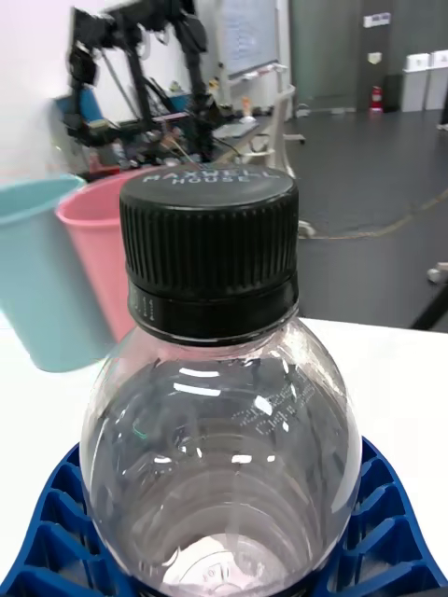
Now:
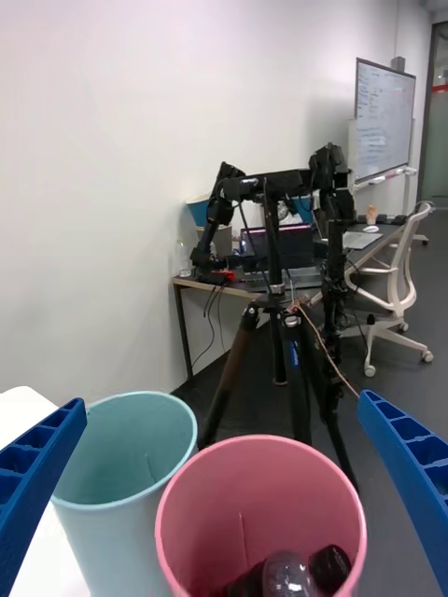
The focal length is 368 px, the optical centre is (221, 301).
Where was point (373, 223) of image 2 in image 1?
[249, 114]
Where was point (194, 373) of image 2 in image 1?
hidden
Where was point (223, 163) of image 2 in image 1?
[75, 10]
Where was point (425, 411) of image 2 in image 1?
[310, 273]
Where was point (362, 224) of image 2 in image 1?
[239, 117]
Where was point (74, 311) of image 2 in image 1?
out of view
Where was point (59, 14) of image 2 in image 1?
out of view
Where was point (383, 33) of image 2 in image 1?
out of view
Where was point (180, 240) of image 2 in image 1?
[55, 142]
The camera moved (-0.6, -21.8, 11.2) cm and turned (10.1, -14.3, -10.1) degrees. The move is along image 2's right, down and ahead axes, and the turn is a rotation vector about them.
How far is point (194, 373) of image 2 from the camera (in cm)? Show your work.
Match in image 1: hidden, so can't triangulate
Depth ≈ 228.5 cm
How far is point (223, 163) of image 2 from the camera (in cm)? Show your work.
Match in image 1: (75, 10)
Lens distortion: too large to triangulate
Depth ≈ 89.7 cm
